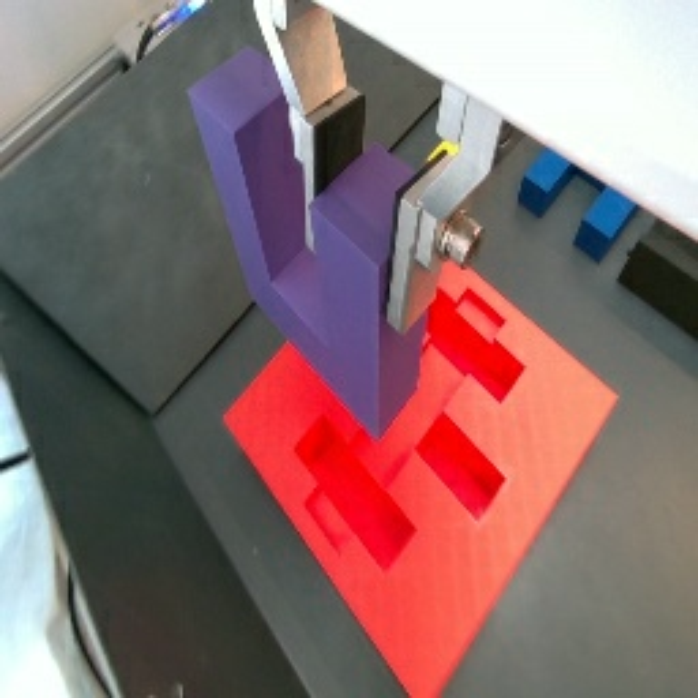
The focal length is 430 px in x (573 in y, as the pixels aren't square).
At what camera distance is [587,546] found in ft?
1.12

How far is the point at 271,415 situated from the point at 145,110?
0.26m

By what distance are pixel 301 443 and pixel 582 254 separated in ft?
1.06

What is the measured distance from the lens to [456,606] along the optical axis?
0.963 ft

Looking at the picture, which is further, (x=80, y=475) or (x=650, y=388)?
(x=650, y=388)

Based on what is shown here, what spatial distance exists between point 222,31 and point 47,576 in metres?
0.43

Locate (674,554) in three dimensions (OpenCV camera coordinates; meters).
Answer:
(0.261, 0.119, 0.331)

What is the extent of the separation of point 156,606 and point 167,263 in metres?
0.25

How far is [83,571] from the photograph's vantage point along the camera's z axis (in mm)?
254

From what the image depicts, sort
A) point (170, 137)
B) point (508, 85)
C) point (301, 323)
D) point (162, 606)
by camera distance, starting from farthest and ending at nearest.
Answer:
1. point (170, 137)
2. point (162, 606)
3. point (301, 323)
4. point (508, 85)

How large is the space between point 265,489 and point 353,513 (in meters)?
0.09

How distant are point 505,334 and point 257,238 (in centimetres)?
24.4

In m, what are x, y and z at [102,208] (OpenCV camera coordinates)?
(-0.228, -0.103, 0.404)

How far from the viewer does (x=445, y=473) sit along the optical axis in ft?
1.22

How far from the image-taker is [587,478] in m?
0.36

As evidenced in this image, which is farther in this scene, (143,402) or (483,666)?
(143,402)

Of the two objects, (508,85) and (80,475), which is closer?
(508,85)

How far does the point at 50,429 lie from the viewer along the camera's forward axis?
1.023ft

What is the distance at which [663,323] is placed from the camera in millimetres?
400

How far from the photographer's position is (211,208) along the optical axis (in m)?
0.45

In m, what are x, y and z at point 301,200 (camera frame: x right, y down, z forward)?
(-0.019, -0.055, 0.206)

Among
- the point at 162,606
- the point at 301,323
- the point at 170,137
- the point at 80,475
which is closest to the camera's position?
the point at 301,323

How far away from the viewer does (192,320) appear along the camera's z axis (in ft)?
1.47
